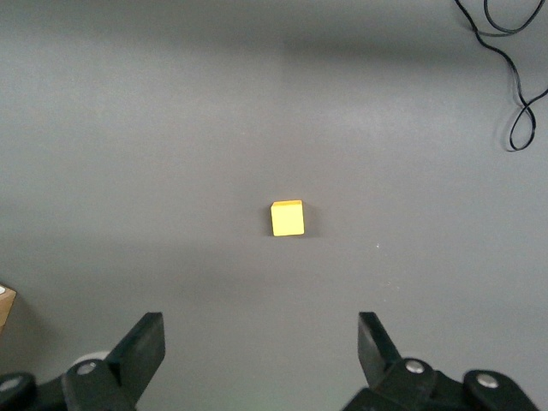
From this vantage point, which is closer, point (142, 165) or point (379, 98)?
point (379, 98)

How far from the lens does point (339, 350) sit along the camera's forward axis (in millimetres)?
625

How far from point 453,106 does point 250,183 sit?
364 millimetres

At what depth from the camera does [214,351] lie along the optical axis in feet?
2.107

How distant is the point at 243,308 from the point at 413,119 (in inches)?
17.81

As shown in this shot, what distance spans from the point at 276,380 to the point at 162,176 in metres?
0.447

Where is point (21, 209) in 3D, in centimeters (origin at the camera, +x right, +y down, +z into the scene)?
(-48.4, 0.5, 62.4)

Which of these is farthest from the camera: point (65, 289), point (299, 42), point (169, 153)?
point (65, 289)

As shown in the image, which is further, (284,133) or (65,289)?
(65,289)

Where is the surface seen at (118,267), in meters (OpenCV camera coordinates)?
(-0.301, 0.116, 0.629)

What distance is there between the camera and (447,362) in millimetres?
615

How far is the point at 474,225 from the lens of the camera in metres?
0.573

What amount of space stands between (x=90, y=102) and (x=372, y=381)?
2.100 feet

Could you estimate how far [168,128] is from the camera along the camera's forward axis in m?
0.582

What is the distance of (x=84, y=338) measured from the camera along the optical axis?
2.152 ft

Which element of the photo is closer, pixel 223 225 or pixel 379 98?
pixel 379 98

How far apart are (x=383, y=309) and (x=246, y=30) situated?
545mm

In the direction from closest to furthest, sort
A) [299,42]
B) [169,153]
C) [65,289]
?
[299,42]
[169,153]
[65,289]

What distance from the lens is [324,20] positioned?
53.8cm

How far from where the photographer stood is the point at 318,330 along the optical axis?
0.622 metres

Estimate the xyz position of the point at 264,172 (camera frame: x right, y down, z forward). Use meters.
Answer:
(-0.022, -0.060, 0.583)

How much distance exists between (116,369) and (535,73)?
2.252 feet

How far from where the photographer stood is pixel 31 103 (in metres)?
0.592
